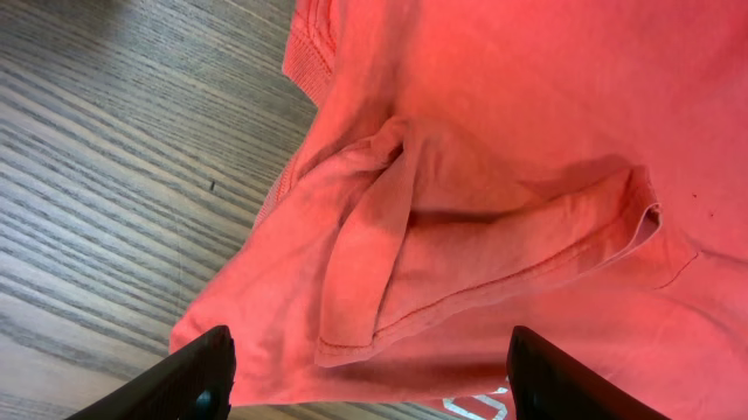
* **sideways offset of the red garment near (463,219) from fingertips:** Right: 1.7 inches.
